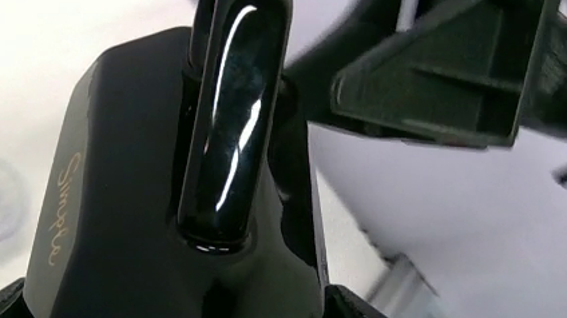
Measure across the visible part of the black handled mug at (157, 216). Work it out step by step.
Real size ~ 6.7 cm
Endpoints: (38, 230), (312, 200)
Apparent size = sqrt((312 - 38)**2 + (230 - 200)**2) = 276 px
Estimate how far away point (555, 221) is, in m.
0.71
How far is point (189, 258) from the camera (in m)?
0.11
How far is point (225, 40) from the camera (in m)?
0.10
